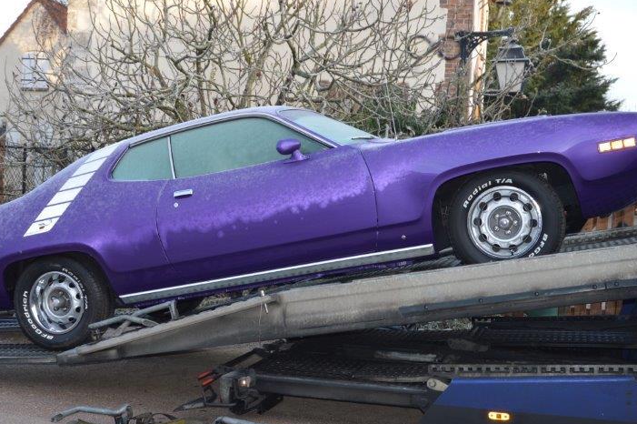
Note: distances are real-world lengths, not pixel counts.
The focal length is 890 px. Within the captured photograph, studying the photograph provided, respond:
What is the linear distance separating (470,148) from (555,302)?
100cm

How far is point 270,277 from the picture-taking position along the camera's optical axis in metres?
5.30

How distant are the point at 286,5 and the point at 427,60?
84.8 inches

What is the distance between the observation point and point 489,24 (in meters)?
23.8

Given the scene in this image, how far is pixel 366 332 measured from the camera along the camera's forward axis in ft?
19.8

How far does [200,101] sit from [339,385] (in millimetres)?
6616

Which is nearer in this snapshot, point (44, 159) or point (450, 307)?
point (450, 307)

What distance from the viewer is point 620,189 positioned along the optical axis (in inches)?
190

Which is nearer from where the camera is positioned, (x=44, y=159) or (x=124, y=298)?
(x=124, y=298)

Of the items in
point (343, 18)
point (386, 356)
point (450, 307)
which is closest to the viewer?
point (450, 307)

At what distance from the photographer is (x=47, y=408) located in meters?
5.59

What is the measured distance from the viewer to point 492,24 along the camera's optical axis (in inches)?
1005

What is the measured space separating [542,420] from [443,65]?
1370cm

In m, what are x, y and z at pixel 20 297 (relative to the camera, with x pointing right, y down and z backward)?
(-2.01, 0.57, -5.93)

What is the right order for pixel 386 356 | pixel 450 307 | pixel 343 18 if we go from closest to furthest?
pixel 450 307 → pixel 386 356 → pixel 343 18

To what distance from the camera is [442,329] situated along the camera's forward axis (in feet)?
19.7

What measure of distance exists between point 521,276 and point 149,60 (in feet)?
38.8

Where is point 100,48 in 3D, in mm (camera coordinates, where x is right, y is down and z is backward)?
(-2655, -1986, -10752)

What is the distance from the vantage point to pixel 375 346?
555 centimetres

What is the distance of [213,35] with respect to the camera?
1094 centimetres

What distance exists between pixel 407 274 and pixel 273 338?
0.92 m

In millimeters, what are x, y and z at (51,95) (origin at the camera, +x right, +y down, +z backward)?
(-3463, -1514, -11428)

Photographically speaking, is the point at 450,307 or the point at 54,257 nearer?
the point at 450,307
